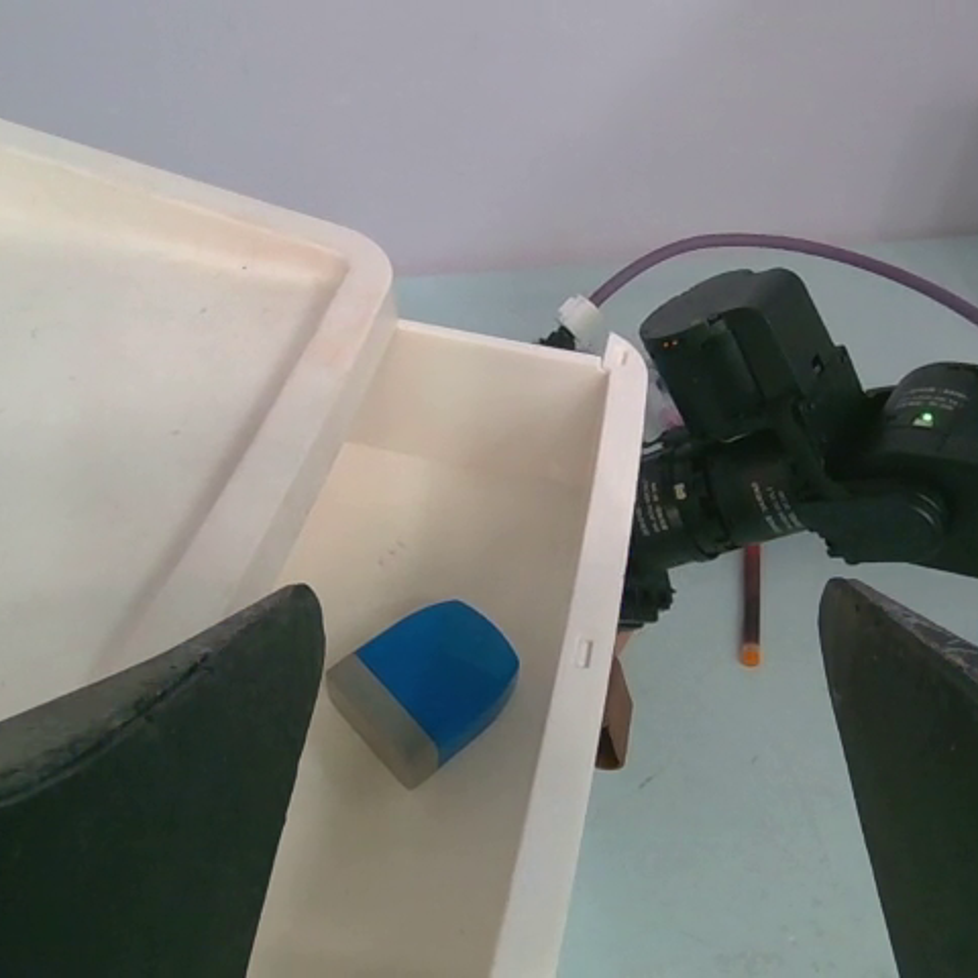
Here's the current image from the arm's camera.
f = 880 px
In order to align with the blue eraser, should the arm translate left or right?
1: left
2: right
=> 1: left
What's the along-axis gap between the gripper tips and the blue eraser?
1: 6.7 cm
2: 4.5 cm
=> 2: 4.5 cm
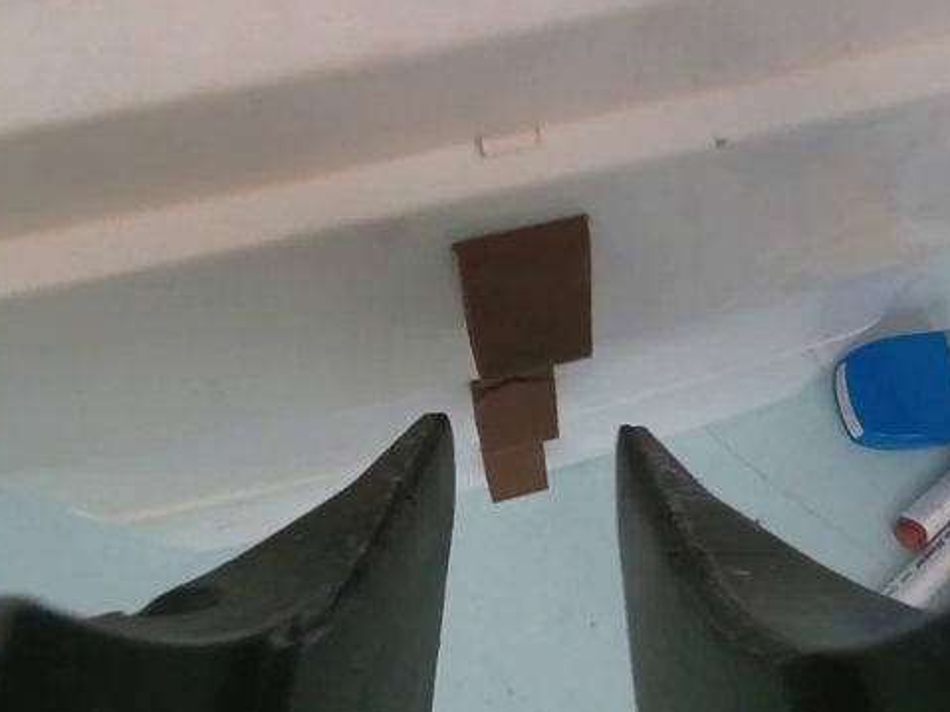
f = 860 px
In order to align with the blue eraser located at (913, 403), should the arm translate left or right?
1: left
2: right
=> 2: right
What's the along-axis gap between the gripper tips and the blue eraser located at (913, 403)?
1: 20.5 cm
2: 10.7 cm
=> 2: 10.7 cm
